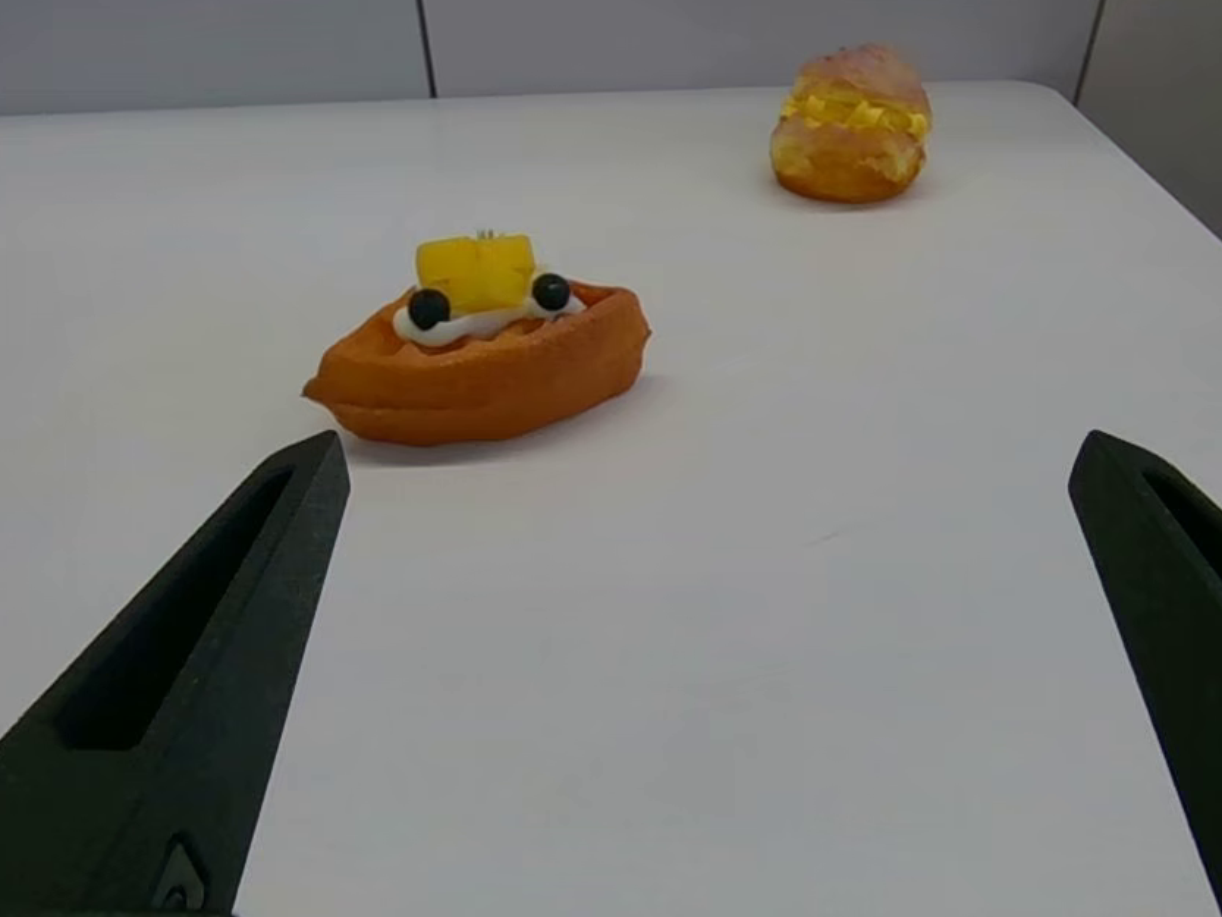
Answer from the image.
Query: Give your best guess for how wide the cream puff @ column 851, row 125 is.
Result: ~0.075m.
